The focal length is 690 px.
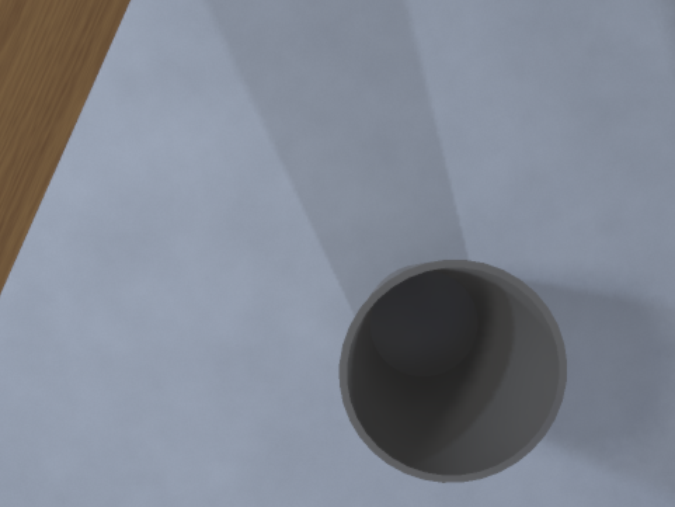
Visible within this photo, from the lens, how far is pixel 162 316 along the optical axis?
0.352 meters

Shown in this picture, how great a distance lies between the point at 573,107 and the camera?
0.341 m

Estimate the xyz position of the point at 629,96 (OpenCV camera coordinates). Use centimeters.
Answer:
(14.5, -7.8, 34.0)

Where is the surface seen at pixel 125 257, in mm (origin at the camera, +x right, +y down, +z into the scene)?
(-107, 2, 349)

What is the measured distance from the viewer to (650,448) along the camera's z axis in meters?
0.360

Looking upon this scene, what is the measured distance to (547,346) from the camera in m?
0.267

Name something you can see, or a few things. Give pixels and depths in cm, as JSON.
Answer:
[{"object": "cup", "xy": [452, 371], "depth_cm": 34.8}]

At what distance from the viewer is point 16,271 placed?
350mm

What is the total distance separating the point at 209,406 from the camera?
1.172 ft

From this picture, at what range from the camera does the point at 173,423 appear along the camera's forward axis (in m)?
0.358

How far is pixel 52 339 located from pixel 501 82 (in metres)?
0.261

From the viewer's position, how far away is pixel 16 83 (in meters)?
1.110
